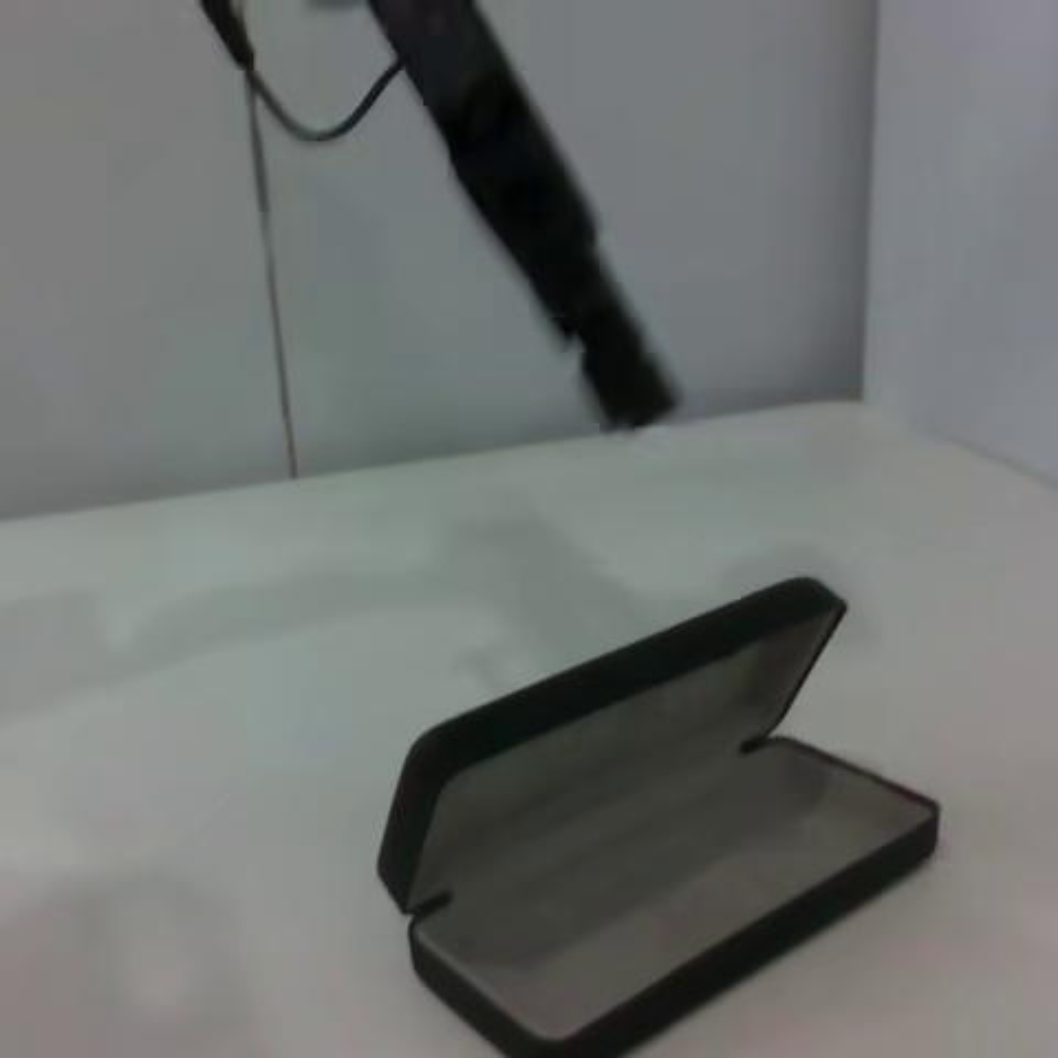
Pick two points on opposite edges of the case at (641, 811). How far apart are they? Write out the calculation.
Physical size ~ 10.1 cm
Opposite edges: (575, 667), (722, 986)
Apparent size = sqrt((722 - 575)**2 + (986 - 667)**2) = 351 px
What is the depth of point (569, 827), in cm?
44.2
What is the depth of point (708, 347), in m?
0.891
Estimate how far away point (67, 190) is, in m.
0.736
